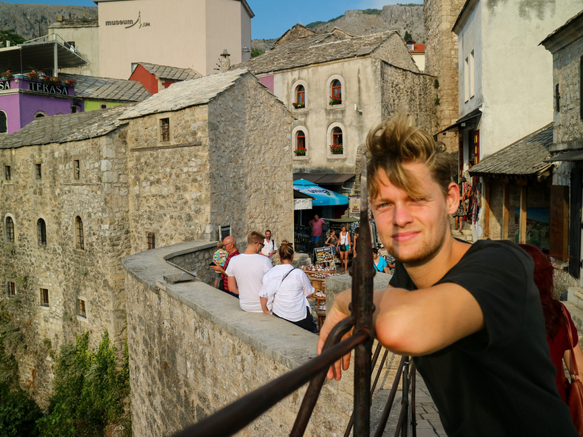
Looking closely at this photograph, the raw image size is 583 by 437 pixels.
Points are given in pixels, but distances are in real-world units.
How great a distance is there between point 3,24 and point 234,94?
71.0m

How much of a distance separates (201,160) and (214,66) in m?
25.5

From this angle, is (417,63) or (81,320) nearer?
(81,320)

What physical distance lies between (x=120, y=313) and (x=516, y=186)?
478 inches

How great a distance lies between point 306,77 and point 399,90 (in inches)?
185

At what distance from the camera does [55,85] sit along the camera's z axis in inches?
1014

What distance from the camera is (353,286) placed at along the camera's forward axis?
1.09m

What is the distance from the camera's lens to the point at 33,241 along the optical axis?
18.6 m

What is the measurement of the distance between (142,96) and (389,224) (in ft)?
95.0

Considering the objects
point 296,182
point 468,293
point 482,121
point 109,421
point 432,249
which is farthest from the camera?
point 296,182

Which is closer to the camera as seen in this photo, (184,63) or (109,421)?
(109,421)

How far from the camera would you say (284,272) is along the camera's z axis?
5364 millimetres

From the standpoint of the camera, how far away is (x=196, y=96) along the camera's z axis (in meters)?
13.4

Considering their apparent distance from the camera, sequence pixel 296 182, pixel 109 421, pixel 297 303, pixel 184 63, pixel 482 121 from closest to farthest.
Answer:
pixel 297 303
pixel 109 421
pixel 482 121
pixel 296 182
pixel 184 63

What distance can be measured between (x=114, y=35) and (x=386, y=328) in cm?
4121

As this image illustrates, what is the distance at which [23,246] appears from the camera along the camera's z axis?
19.2 meters

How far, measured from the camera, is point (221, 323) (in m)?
5.16

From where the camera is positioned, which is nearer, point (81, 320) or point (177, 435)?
point (177, 435)

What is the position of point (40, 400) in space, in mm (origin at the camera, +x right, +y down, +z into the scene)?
(-9390, 6839, 18698)

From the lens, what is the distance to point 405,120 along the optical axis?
1565 mm

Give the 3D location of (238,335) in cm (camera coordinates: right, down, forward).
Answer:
(-52, 114, 484)

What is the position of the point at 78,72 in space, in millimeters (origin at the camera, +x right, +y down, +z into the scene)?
(-16685, -11451, 39092)

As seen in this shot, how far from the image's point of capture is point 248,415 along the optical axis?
80 centimetres
